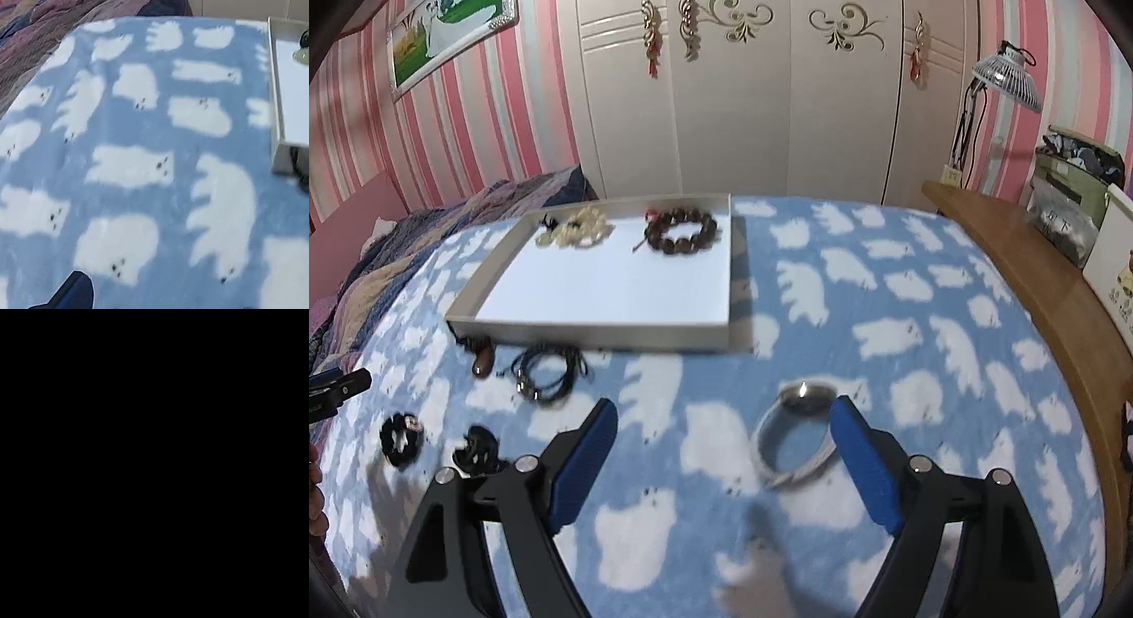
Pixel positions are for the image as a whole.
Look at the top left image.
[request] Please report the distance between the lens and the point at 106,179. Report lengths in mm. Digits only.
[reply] 253
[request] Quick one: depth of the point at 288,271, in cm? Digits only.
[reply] 18.4
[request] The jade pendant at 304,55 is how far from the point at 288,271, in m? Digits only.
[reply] 0.273
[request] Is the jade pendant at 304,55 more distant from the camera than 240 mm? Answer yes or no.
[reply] yes
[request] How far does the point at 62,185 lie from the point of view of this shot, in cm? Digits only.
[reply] 25.5
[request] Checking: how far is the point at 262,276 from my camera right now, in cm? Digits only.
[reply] 18.4
